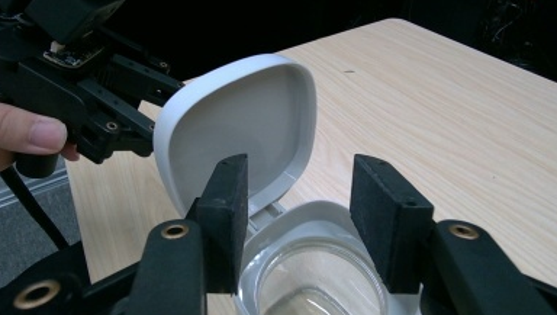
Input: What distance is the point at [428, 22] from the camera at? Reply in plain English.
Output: The distance from the camera to the point at [428, 22] is 1414 mm.
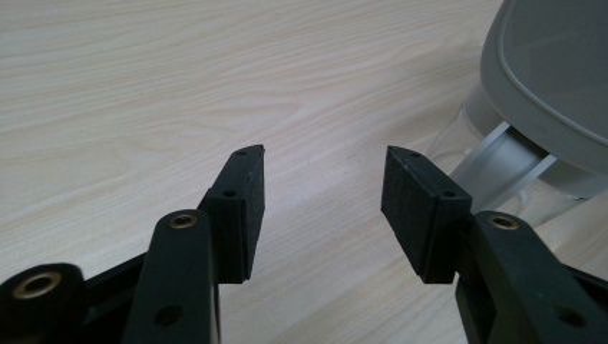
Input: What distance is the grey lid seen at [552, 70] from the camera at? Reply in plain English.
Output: The distance from the camera to the grey lid seen at [552, 70] is 102 mm.
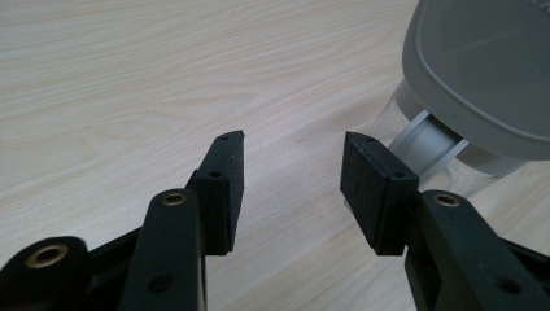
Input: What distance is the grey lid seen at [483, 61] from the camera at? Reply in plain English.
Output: The distance from the camera to the grey lid seen at [483, 61] is 99 mm.
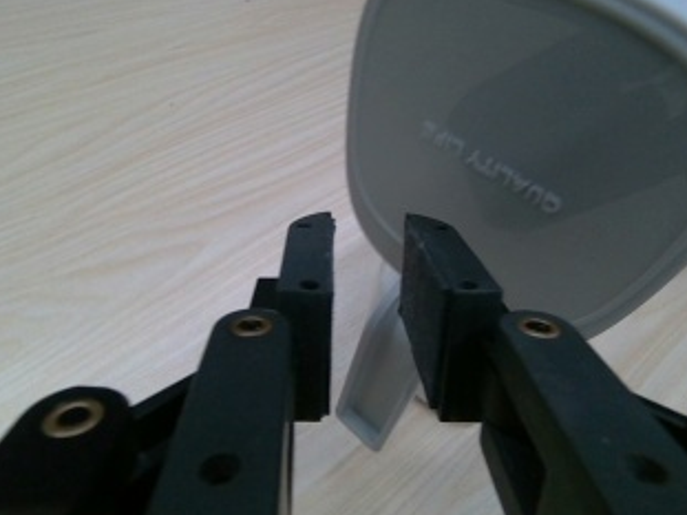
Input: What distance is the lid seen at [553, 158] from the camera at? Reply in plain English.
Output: The distance from the camera to the lid seen at [553, 158] is 96 mm.
